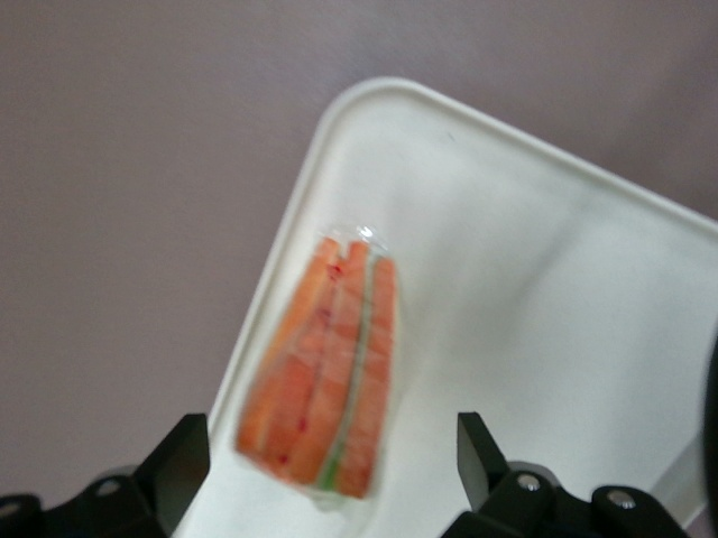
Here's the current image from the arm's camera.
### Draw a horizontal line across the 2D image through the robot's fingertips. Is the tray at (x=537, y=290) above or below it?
Above

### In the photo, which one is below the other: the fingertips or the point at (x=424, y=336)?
The fingertips

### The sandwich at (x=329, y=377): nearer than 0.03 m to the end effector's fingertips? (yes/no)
No

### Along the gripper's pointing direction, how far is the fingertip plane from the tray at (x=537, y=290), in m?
0.064 m

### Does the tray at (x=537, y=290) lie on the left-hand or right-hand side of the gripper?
Right

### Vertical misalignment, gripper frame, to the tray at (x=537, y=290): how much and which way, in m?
Up 0.035 m

